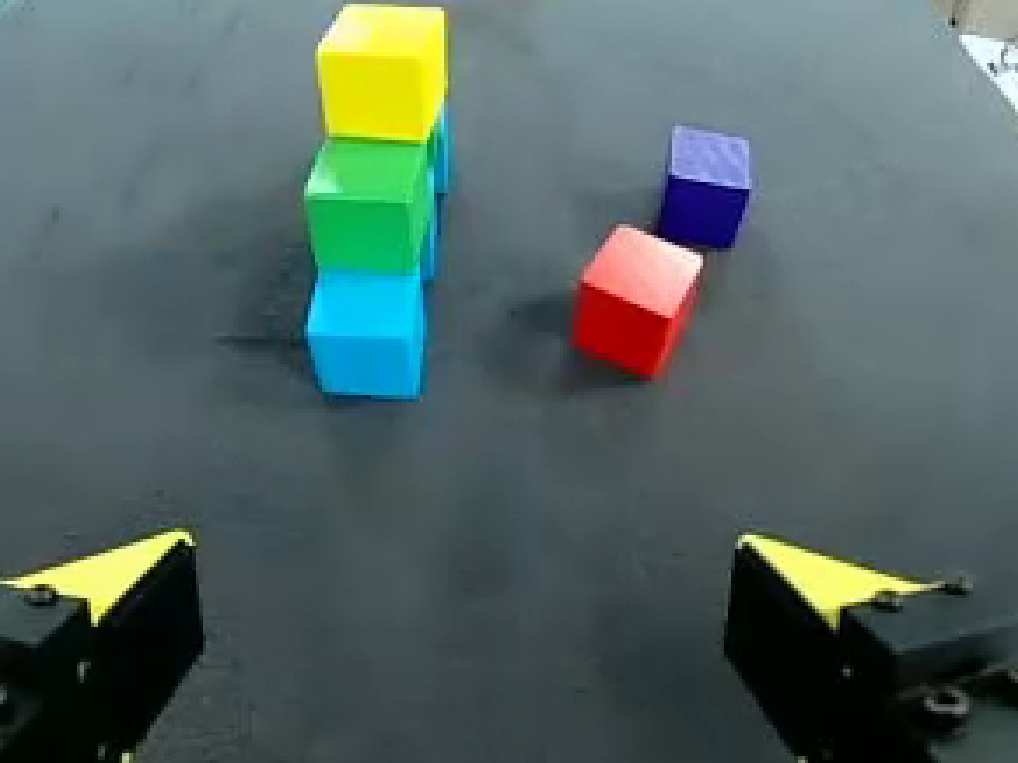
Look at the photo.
Range to the blue cube near (369,316) in cm?
about 20.5 centimeters
What's the actual width across the red cube near (641,281) in cm?
about 3.5 centimeters
To pick up the blue cube near (369,316), how wide is it across in cm?
about 3.3 centimeters
Estimate the distance that separates the yellow cube near (383,54) and the blue cube near (369,316). (in cm)
about 7.2 centimeters
